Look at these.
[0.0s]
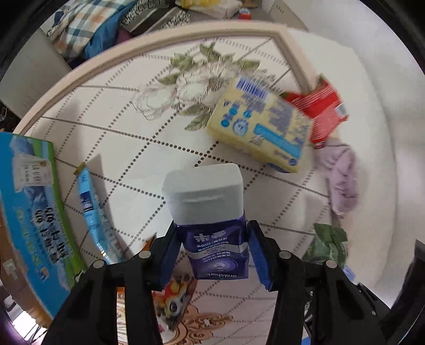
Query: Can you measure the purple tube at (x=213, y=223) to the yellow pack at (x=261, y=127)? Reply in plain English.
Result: Measured point to point, the purple tube at (x=213, y=223) and the yellow pack at (x=261, y=127) are 3.2 inches apart.
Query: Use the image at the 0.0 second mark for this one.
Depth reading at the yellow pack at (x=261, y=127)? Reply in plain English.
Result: The range from the camera to the yellow pack at (x=261, y=127) is 4.7 inches.
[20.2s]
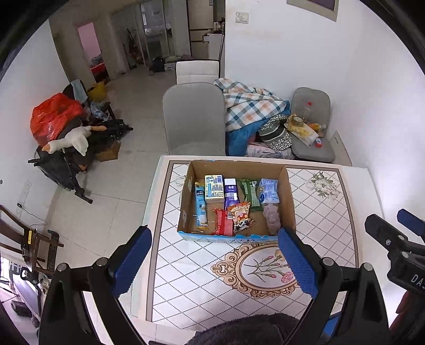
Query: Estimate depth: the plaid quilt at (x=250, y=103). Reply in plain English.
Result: The estimated depth of the plaid quilt at (x=250, y=103) from the camera is 38.0 inches.
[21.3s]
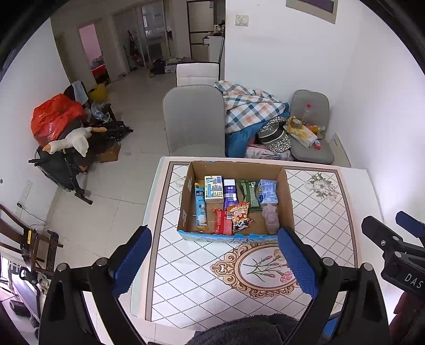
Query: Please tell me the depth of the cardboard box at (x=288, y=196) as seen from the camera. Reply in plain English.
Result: The cardboard box at (x=288, y=196) sits 18.3 inches from the camera.
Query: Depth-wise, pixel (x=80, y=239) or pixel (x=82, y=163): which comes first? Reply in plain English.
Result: In the depth comparison of pixel (x=80, y=239) and pixel (x=82, y=163), the closer one is pixel (x=80, y=239).
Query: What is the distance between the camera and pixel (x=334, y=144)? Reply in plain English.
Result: The camera sees pixel (x=334, y=144) at a depth of 40.7 inches.
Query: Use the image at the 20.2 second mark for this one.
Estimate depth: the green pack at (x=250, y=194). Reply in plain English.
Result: Looking through the camera, the green pack at (x=250, y=194) is about 20.5 inches away.
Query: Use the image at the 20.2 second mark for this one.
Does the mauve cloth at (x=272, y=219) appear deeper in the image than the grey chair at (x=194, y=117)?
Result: no
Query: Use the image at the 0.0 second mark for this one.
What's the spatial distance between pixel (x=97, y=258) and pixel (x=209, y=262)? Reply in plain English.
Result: Pixel (x=97, y=258) and pixel (x=209, y=262) are 6.3 inches apart.
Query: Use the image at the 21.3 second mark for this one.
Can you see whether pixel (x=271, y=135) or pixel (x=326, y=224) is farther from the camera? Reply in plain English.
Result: Of pixel (x=271, y=135) and pixel (x=326, y=224), the one with the larger depth is pixel (x=271, y=135).
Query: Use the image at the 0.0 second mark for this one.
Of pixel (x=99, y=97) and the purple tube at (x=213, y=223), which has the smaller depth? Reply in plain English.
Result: Pixel (x=99, y=97) and the purple tube at (x=213, y=223) differ in depth, and the closer of them is the purple tube at (x=213, y=223).
